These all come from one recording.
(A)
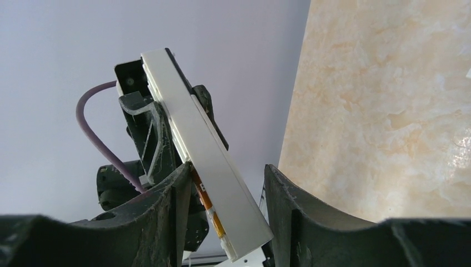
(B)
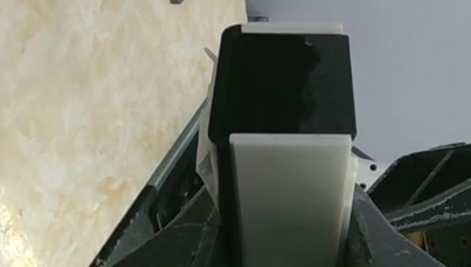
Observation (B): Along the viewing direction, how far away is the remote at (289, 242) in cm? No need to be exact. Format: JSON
{"result_cm": 11}
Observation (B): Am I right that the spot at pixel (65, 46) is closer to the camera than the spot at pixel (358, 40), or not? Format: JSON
{"result": true}
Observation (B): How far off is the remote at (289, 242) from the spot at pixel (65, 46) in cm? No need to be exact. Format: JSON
{"result_cm": 36}
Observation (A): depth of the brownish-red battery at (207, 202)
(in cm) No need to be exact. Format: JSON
{"result_cm": 13}
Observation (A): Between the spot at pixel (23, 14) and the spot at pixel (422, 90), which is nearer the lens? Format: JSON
{"result": "spot at pixel (422, 90)"}
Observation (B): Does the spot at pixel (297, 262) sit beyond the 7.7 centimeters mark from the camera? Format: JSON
{"result": true}
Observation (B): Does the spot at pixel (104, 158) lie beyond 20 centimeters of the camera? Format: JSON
{"result": true}
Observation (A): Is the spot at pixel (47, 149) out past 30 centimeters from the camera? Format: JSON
{"result": true}
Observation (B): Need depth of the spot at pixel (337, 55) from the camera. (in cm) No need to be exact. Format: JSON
{"result_cm": 10}
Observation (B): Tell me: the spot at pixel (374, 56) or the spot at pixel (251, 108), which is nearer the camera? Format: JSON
{"result": "spot at pixel (251, 108)"}
